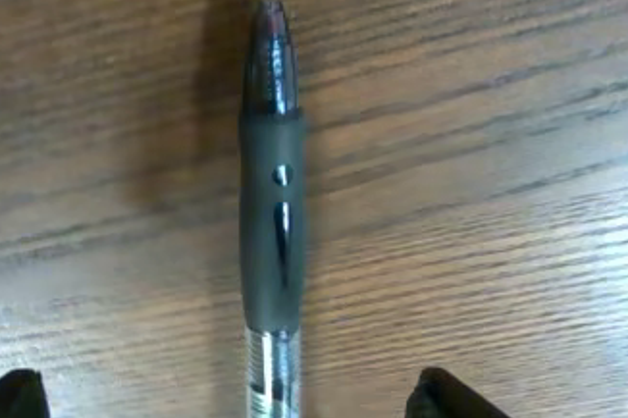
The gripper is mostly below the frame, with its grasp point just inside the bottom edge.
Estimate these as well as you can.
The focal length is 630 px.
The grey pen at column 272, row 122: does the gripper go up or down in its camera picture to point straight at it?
up
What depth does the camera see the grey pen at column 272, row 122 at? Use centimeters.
9.9 cm
